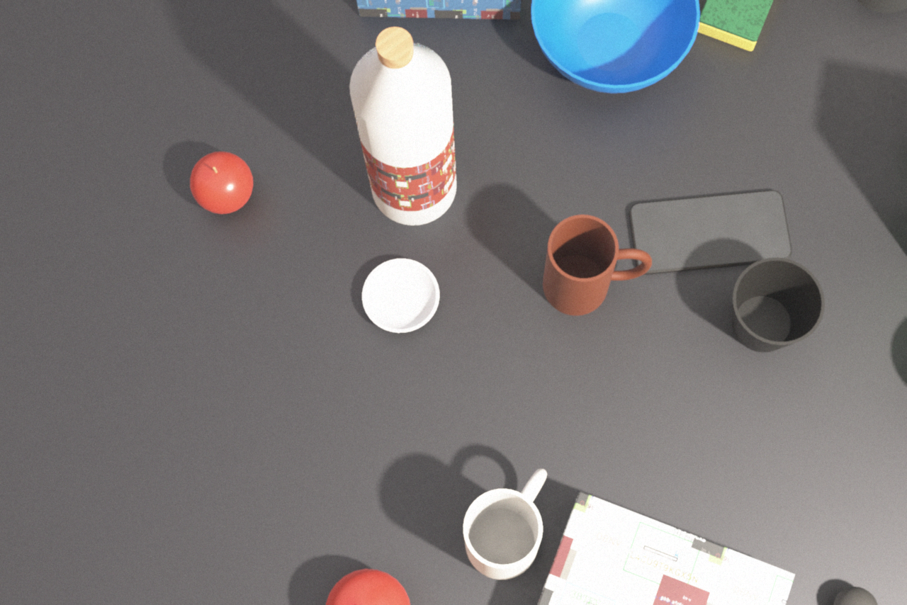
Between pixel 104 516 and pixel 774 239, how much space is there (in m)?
0.72

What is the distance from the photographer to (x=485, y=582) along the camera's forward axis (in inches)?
49.77

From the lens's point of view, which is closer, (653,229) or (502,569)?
(502,569)

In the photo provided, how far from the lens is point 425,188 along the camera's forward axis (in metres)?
1.28

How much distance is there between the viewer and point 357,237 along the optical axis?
1.37 metres

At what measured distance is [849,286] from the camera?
52.72 inches

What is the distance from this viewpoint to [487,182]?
138.0 cm

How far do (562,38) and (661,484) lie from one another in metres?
0.48

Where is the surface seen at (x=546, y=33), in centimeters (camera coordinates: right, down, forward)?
(9.7, -28.1, 139.4)

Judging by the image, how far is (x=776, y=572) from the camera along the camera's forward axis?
3.948ft

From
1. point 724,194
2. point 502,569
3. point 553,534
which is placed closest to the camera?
point 502,569

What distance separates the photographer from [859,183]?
1370mm

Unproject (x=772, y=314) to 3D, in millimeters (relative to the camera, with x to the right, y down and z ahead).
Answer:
(318, 12, 1329)

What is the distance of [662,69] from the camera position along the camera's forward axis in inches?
54.29

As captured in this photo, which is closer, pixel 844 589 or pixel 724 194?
pixel 844 589

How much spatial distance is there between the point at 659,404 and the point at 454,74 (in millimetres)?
411

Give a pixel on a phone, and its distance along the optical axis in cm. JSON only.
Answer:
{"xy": [711, 231], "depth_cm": 135.0}

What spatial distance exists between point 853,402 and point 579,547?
12.51 inches

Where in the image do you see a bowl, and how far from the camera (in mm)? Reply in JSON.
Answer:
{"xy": [400, 295], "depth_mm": 1343}
